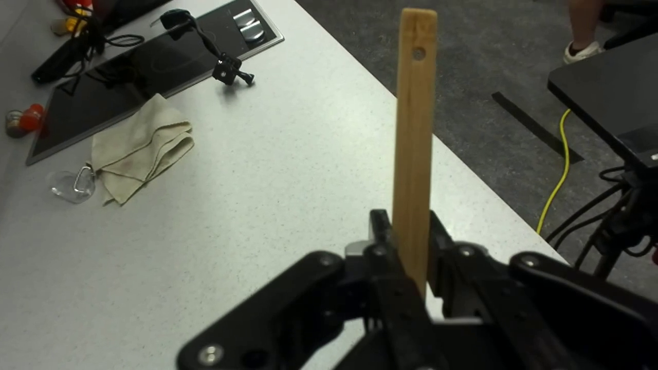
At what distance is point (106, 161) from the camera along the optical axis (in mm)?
563

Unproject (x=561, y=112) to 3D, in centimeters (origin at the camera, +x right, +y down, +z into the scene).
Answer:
(93.5, -29.5, 152.4)

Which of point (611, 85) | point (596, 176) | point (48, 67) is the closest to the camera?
point (611, 85)

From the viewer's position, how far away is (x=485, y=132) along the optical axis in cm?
157.3

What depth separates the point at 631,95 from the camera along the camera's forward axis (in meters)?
0.413

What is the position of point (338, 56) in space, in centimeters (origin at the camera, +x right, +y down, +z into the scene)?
(1.3, -19.9, 58.2)

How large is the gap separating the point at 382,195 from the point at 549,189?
1189 millimetres

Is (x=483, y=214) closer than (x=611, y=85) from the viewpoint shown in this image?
Yes

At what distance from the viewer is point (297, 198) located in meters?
0.418

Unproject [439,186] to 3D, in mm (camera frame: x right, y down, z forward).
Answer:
(107, 1, 371)

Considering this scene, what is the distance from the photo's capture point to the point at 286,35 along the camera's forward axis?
2.233 feet

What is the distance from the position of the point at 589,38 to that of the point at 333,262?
1.942m

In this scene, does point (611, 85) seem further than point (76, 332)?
Yes

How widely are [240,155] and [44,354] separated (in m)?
0.295

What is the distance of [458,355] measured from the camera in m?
0.085

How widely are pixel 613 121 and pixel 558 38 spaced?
68.64 inches

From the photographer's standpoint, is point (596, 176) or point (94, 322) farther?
point (596, 176)

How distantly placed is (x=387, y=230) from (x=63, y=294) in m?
0.446

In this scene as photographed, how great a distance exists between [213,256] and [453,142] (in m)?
1.384

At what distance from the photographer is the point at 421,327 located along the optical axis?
8.5 centimetres

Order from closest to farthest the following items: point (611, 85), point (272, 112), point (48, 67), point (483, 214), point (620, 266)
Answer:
point (483, 214), point (611, 85), point (272, 112), point (48, 67), point (620, 266)

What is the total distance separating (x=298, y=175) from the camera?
44.0cm

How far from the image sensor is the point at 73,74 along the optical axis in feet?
2.869
